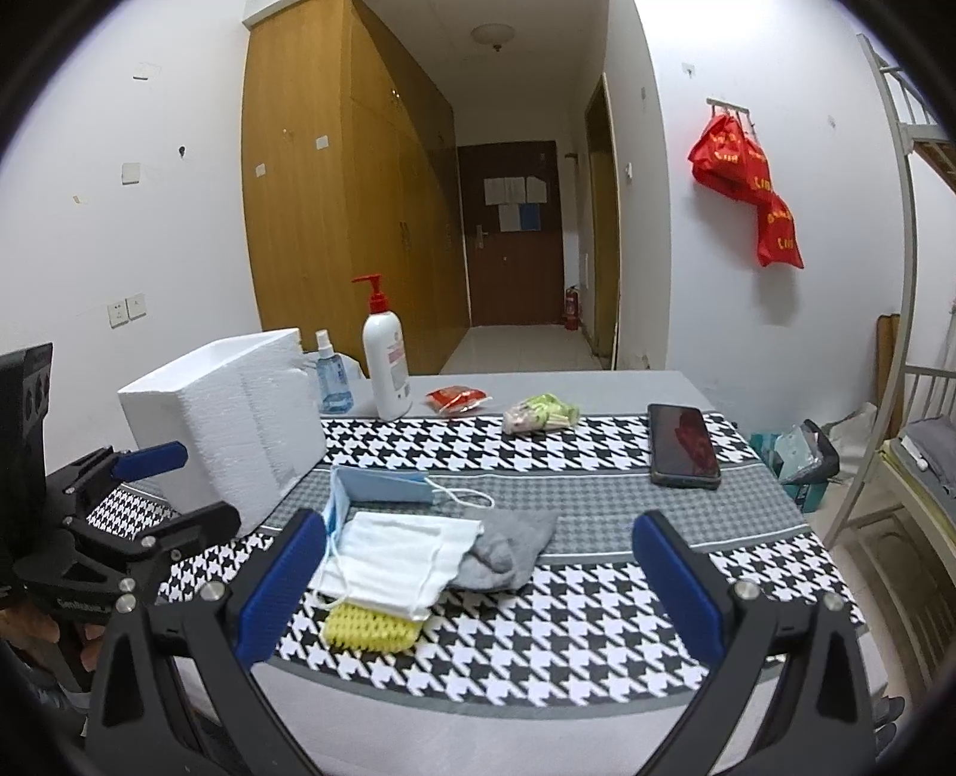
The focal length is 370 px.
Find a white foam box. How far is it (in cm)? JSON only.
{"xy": [233, 418], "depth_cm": 27.9}
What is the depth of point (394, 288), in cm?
190.1
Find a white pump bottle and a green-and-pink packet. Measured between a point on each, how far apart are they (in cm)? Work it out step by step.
White pump bottle: at (385, 357), depth: about 46.2 cm
Green-and-pink packet: at (541, 412), depth: about 42.8 cm
Difference across the image: about 20.6 cm
Depth difference = 46.2 - 42.8 = 3.4 cm
Total distance = sqrt(difference across the image^2 + depth difference^2) = sqrt(20.6^2 + 3.4^2) = 20.9 cm
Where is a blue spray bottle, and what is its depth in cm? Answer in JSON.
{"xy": [330, 375], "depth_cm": 51.8}
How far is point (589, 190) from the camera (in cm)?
245.8
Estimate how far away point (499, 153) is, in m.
3.170
